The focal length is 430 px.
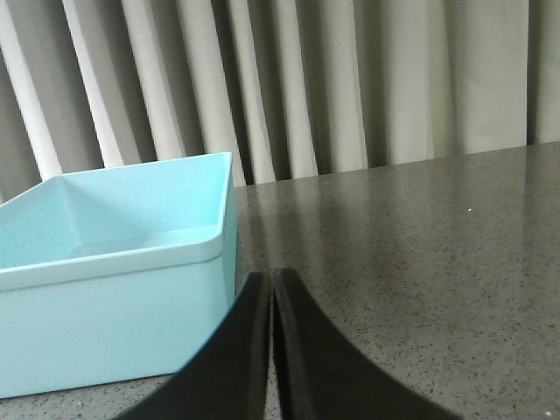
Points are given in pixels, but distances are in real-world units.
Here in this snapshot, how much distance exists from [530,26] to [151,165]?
656 millimetres

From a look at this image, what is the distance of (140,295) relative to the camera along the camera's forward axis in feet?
0.937

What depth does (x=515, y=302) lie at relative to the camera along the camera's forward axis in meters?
0.342

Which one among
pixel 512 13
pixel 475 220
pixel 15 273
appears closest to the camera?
pixel 15 273

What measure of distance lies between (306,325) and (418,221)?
46.5 centimetres

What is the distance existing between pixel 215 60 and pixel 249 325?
0.709m

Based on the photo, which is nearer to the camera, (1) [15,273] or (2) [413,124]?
(1) [15,273]

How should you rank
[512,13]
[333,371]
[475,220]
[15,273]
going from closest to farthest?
1. [333,371]
2. [15,273]
3. [475,220]
4. [512,13]

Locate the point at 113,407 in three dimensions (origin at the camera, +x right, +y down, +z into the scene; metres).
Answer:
(-0.112, 0.145, 0.290)

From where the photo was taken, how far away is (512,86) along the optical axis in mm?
754

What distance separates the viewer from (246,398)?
6.3 cm

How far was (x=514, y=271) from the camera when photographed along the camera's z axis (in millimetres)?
384

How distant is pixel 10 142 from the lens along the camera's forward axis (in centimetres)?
78.0

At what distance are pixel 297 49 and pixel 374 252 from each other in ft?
1.353

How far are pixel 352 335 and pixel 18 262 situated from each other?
0.361 meters

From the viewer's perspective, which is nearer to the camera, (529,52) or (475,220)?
(475,220)

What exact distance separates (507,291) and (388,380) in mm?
340

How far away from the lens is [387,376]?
6.8 cm

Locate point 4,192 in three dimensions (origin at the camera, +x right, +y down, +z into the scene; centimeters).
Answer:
(-50.4, 0.3, 79.2)

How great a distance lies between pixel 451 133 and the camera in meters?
0.797

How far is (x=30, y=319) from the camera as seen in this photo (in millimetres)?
286

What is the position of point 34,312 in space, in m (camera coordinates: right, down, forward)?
(-0.162, 0.080, 0.284)

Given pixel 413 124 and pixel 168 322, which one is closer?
pixel 168 322
